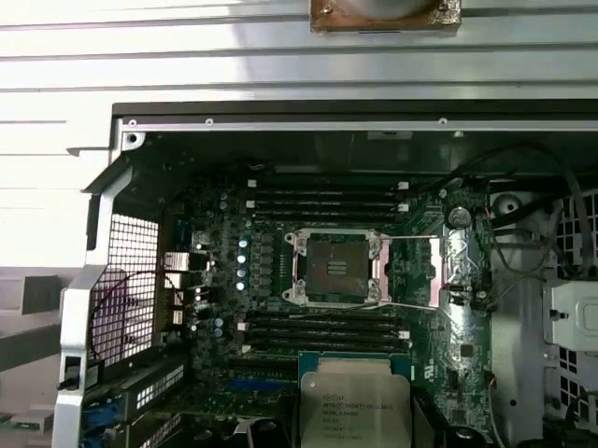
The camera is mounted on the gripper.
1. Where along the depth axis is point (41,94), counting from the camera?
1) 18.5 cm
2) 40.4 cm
2
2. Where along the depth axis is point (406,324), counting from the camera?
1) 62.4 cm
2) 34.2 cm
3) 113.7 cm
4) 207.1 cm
2
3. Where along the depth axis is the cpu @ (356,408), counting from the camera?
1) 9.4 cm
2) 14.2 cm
2
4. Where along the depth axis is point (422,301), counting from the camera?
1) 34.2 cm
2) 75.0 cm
1
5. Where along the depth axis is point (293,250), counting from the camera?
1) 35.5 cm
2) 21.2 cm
1
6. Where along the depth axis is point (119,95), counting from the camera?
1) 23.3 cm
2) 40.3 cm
2
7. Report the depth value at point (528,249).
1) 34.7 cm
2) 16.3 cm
1
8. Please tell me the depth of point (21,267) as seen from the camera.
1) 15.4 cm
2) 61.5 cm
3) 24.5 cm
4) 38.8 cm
4
